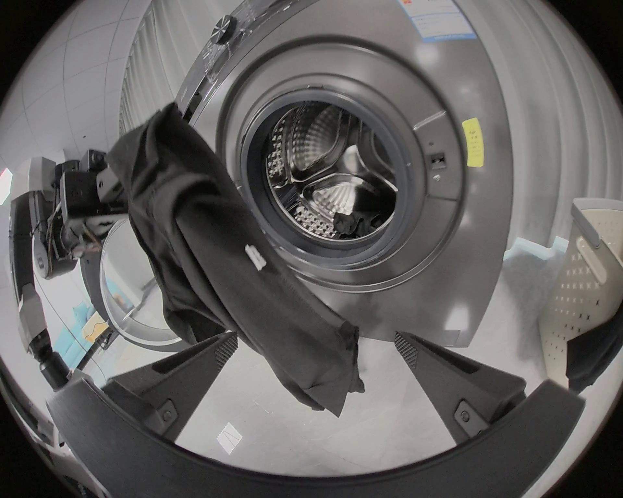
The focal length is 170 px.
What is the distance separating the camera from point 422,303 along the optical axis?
28.2 centimetres

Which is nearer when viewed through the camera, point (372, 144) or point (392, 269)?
point (392, 269)

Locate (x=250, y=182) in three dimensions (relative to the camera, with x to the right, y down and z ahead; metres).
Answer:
(-0.130, -0.140, 0.333)

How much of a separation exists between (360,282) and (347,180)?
0.336m

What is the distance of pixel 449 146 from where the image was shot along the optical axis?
14.0 centimetres

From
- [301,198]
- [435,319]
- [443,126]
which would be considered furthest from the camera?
[301,198]

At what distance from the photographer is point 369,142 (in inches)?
16.08

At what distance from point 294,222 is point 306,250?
9.6 centimetres

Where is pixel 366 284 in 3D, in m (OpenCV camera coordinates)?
(0.115, 0.077, 0.340)

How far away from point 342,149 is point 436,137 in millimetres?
352

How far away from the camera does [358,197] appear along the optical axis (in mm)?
532

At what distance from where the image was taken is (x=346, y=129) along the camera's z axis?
0.416 meters

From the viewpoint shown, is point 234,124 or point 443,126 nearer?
point 443,126

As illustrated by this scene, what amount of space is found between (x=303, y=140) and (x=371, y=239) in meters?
0.427

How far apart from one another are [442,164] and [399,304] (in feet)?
0.881

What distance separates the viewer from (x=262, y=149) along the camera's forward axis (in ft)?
1.027

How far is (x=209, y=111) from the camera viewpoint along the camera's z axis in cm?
24.2

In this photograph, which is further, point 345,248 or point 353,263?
point 345,248

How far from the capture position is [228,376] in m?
0.503

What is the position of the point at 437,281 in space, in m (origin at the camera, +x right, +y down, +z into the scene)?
(0.212, 0.056, 0.241)

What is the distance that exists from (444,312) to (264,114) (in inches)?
18.81

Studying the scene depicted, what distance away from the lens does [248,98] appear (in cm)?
21.3

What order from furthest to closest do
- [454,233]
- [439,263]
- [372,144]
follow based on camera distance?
[372,144] → [439,263] → [454,233]
